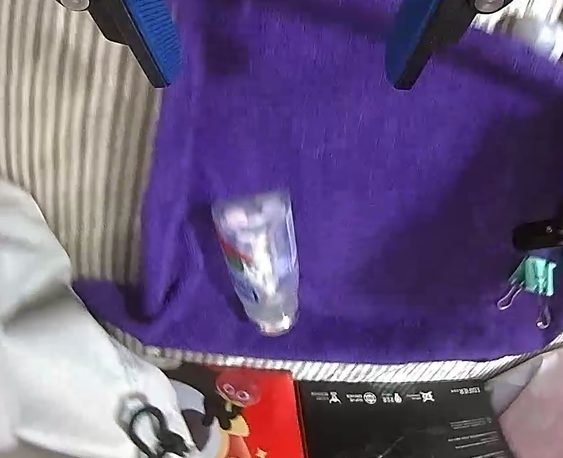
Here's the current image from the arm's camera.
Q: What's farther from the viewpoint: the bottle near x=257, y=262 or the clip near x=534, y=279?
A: the clip
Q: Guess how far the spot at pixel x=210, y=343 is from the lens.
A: 23.0 centimeters
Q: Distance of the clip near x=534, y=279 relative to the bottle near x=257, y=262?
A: 21.6 centimeters
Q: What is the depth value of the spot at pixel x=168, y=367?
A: 28.0 centimeters
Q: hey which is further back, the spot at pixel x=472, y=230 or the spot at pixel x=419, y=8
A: the spot at pixel x=472, y=230
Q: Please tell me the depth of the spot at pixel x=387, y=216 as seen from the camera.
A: 22.7 centimeters
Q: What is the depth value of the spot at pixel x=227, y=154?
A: 19.3 centimeters
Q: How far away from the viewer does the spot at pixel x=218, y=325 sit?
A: 23.2 centimeters
